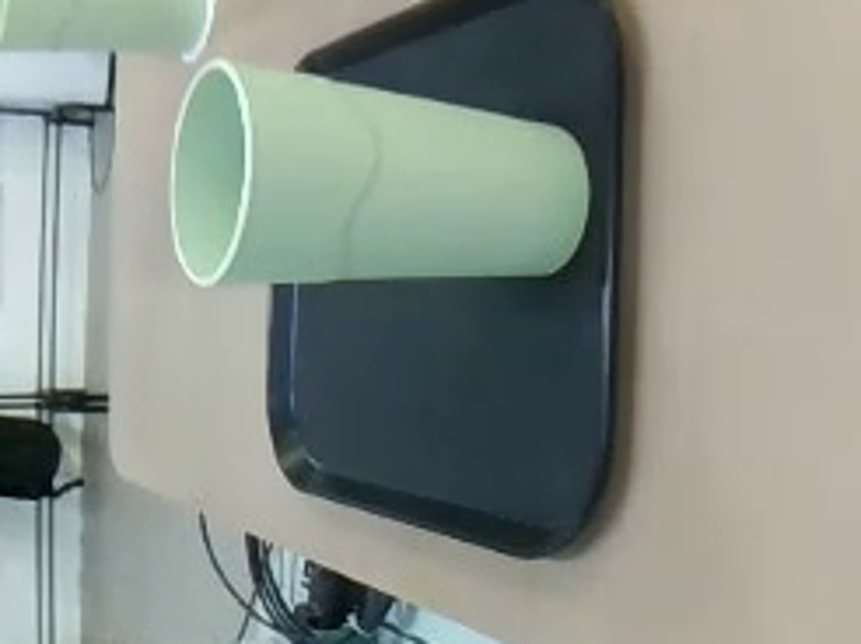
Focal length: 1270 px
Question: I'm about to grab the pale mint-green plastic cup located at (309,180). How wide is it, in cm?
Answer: 7.3 centimetres

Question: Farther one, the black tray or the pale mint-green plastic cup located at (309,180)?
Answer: the black tray

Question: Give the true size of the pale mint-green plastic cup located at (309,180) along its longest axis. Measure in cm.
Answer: 17.2 centimetres

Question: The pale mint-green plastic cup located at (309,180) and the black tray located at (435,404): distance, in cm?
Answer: 20.8 centimetres

